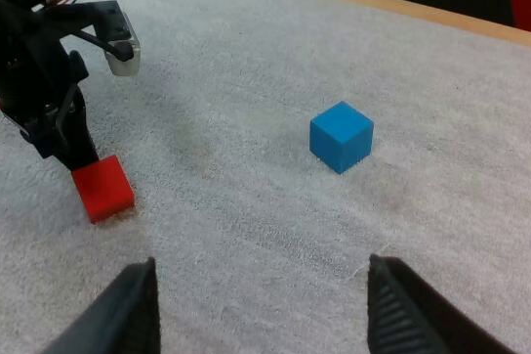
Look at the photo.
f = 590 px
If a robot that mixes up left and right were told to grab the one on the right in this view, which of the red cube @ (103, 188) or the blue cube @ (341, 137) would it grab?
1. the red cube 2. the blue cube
1.
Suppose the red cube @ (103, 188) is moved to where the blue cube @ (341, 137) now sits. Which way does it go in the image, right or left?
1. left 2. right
2.
